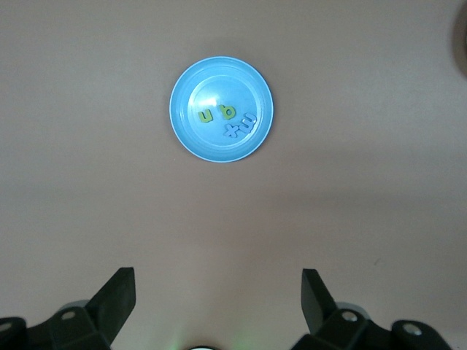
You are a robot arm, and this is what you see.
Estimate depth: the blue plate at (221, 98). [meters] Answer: 0.554 meters
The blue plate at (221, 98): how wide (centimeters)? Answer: 19.9 centimeters
